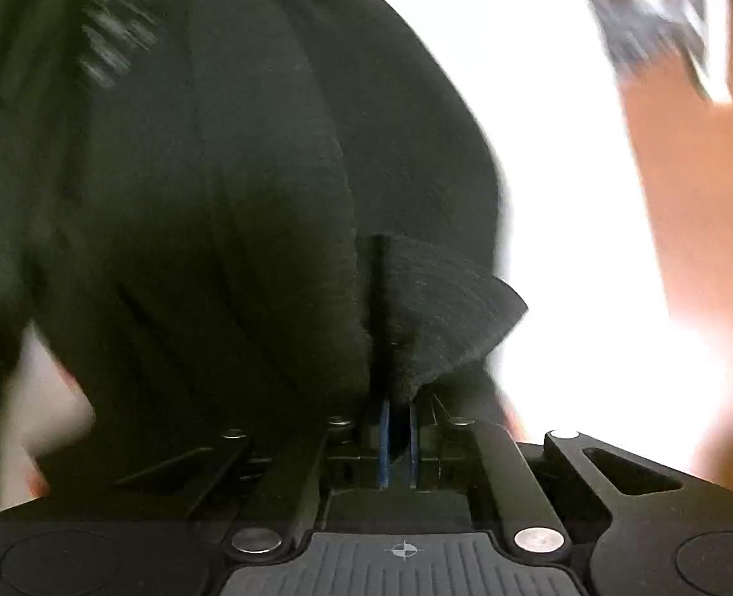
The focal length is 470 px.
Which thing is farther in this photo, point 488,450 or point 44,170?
point 44,170

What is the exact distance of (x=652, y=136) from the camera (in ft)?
2.027

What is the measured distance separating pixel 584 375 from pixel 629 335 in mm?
25

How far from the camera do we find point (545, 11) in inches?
7.45

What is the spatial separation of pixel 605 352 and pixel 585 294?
0.079 ft

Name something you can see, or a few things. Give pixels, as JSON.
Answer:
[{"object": "dark garment", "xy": [216, 172]}]

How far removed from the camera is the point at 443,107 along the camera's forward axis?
0.564 ft

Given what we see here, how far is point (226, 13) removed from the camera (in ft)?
0.544

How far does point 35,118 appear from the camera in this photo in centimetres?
18.6

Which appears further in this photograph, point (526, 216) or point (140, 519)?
point (526, 216)

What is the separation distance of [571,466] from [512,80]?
0.171m

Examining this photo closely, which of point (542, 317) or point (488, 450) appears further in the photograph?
point (542, 317)

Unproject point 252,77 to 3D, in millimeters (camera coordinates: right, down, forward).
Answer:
(-45, -84, 169)

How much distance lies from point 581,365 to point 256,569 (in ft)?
0.506

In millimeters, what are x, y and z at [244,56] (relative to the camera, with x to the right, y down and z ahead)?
(-48, -93, 168)

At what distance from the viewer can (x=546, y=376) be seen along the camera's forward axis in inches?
6.89

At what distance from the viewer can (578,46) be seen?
7.28 inches

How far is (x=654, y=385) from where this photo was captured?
16.8cm
